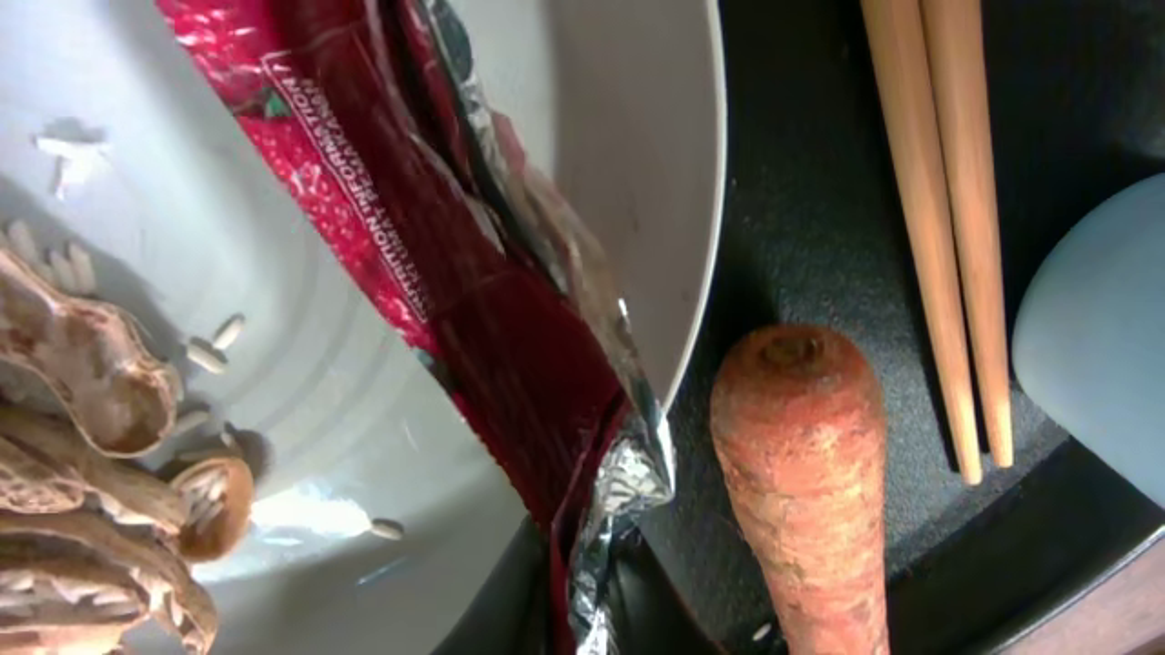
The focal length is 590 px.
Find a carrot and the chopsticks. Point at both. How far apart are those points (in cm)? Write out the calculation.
Carrot: at (800, 475), depth ≈ 9.4 cm
Chopsticks: at (938, 201), depth ≈ 10.5 cm
Offset in the image plane ≈ 5.5 cm
Depth offset = 10.5 − 9.4 = 1.1 cm
Straight-line distance = √(offset in the image plane² + depth offset²) = √(5.5² + 1.1²) = 5.6 cm
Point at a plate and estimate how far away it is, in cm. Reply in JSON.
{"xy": [610, 126], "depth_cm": 8.7}
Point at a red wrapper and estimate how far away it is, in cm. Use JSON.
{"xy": [394, 230], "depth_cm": 7.5}
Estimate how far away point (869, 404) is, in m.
0.093
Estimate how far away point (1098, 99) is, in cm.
10.8
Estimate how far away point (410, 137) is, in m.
0.072
